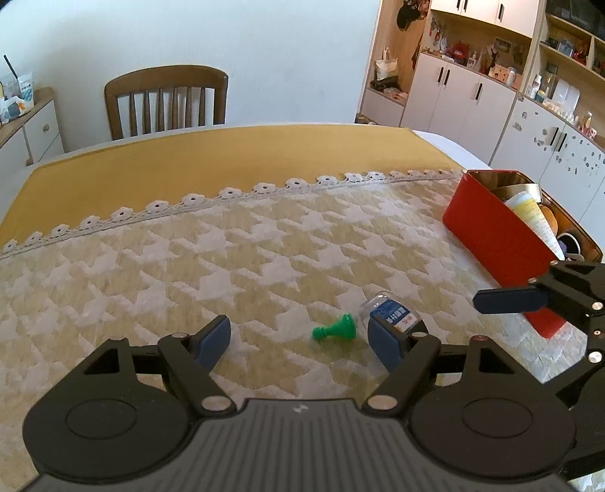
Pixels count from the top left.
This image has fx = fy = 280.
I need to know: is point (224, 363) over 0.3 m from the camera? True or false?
false
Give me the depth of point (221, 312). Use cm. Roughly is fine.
roughly 17 cm
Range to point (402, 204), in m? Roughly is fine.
roughly 0.29 m
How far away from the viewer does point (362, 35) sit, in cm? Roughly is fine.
roughly 94 cm
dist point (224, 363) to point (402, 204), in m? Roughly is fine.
roughly 0.24 m
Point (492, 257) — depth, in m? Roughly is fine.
roughly 0.23 m
